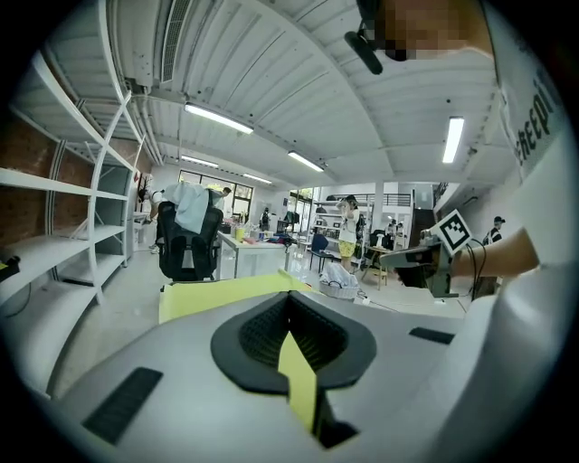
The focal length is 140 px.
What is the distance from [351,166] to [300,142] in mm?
1658

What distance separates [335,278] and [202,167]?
18.660 ft

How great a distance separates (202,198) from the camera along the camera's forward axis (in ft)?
3.007

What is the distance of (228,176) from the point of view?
16.817 feet

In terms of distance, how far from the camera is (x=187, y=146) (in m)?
2.958

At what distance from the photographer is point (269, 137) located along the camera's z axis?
2.622m

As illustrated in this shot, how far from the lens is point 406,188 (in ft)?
13.098

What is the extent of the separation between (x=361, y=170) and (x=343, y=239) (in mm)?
2597

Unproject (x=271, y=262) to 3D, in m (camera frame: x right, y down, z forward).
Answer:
(-0.365, 0.823, 3.076)

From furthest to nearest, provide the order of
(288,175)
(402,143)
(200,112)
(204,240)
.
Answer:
(288,175)
(402,143)
(200,112)
(204,240)

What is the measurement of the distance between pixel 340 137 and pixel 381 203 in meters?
2.248

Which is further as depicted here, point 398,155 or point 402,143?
point 398,155

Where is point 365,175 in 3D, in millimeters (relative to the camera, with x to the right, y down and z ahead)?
(2438, -1603, 3760)

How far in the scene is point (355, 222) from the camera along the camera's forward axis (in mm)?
2130

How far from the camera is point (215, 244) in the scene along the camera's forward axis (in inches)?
52.44

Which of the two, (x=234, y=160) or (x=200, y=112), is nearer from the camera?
(x=200, y=112)

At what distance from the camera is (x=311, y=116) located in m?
1.964
